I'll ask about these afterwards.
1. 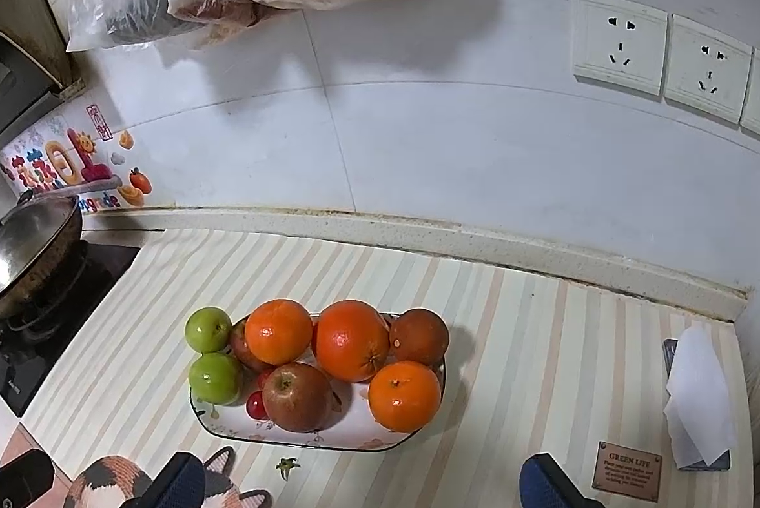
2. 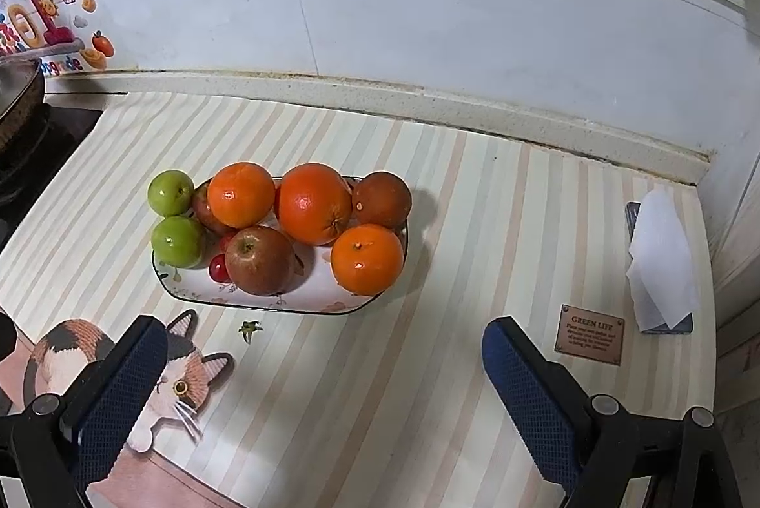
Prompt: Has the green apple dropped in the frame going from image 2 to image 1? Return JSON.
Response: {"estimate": "yes"}

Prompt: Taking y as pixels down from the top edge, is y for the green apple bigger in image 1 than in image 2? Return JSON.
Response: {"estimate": "yes"}

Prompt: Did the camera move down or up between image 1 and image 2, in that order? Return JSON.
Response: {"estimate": "down"}

